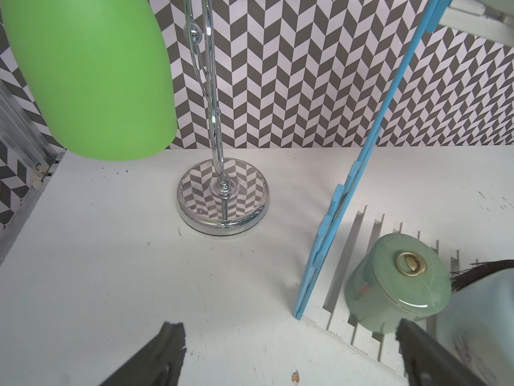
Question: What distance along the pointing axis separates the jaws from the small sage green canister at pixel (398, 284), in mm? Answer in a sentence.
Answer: The forward offset of the small sage green canister at pixel (398, 284) from the gripper's fingertips along the gripper's axis is 99 millimetres.

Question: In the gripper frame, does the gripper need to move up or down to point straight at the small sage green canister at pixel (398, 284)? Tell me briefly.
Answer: Go down.

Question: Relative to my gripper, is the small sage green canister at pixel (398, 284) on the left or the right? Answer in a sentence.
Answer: Relative to my fingers, the small sage green canister at pixel (398, 284) is on my right.

